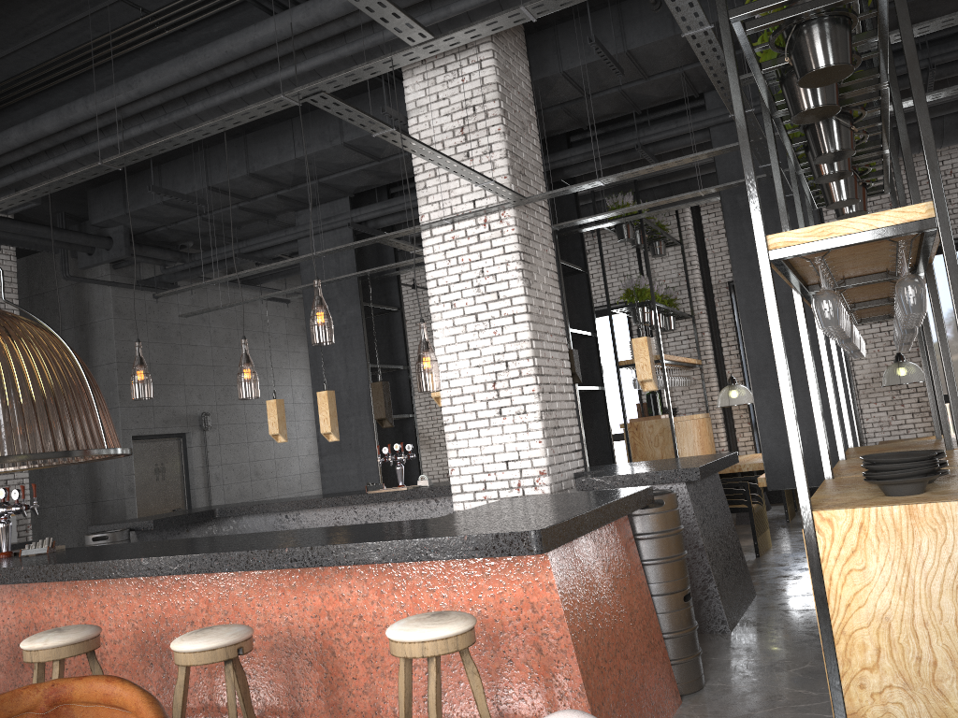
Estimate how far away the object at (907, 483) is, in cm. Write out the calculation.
Endpoints: (869, 481), (939, 475)
True size ≈ 25.7 cm
Size in pixels = √((939 - 869)² + (481 - 475)²) = 70 px
Focal length ≈ 830 px
Depth = focal length · true size / size in pixels = 830 · 25.7 / 70 = 304.7 cm
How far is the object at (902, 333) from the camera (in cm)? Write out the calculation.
Endpoints: (896, 315), (898, 352)
True size ≈ 24.3 cm
Size in pixels = √((898 - 896)² + (352 - 315)²) = 37 px
Depth = focal length · true size / size in pixels = 830 · 24.3 / 37 = 545.1 cm
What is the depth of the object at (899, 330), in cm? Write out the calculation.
Endpoints: (896, 309), (898, 348)
True size ≈ 22.6 cm
Size in pixels = √((898 - 896)² + (348 - 309)²) = 39 px
Depth = focal length · true size / size in pixels = 830 · 22.6 / 39 = 481.0 cm
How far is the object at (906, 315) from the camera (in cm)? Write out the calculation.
Endpoints: (908, 280), (908, 342)
True size ≈ 32.0 cm
Size in pixels = 342 - 280 = 62 px
Depth = focal length · true size / size in pixels = 830 · 32.0 / 62 = 428.4 cm
